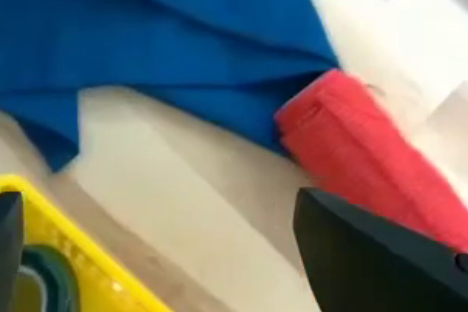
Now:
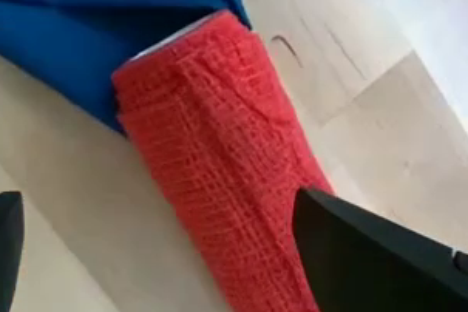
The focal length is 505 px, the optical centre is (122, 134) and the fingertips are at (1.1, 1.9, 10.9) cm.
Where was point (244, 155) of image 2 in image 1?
[367, 141]
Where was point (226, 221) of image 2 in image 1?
[365, 183]
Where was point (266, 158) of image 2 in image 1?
[380, 140]
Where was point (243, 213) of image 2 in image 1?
[375, 177]
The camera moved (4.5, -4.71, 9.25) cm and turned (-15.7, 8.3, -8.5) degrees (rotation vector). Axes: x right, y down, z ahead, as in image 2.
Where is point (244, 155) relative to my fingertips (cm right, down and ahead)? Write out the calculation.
Match in image 1: (367, 141)
Lens distortion: small
Corrected for the turn = (367, 141) rotated by (15.7, -8.3, 8.5) degrees = (293, 34)
Disparity in y = 34 - 155 = -121 px
Pixels from centre = 34 - 134 = -100 px
Depth = (focal length * move down - pixels from centre * move ahead) / disparity = (505 * (-4.71) - (-100) * 9.25) / (-121) = (-2378.55 - (-925)) / (-121) = -1453.55 / (-121) = 12.0 cm
Right of the camera = (x - centre x) * depth / focal length = (244 - 122) * 12.0 / 505 = 2.9 cm
Down from the camera = (y - centre y) * depth / focal length = (155 - 134) * 12.0 / 505 = 0.5 cm
From the fingertips = (right, down, depth) - fingertips = (2.9, 0.5, 12.0) - (1.1, 1.9, 10.9) = (1.8, -1.4, 1.1) cm
If I closed now, would that point be between the fingertips? no
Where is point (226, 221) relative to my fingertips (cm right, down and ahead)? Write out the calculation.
Match in image 1: (365, 183)
Lens distortion: small
Corrected for the turn = (365, 183) rotated by (15.7, -8.3, 8.5) degrees = (281, 74)
Disparity in y = 74 - 221 = -147 px
Pixels from centre = 74 - 134 = -60 px
Depth = (focal length * move down - pixels from centre * move ahead) / disparity = (505 * (-4.71) - (-60) * 9.25) / (-147) = (-2378.55 - (-555)) / (-147) = -1823.55 / (-147) = 12.4 cm
Right of the camera = (x - centre x) * depth / focal length = (226 - 122) * 12.4 / 505 = 2.6 cm
Down from the camera = (y - centre y) * depth / focal length = (221 - 134) * 12.4 / 505 = 2.1 cm
From the fingertips = (right, down, depth) - fingertips = (2.6, 2.1, 12.4) - (1.1, 1.9, 10.9) = (1.5, 0.2, 1.5) cm
If I closed now, would that point be between the fingertips? maybe
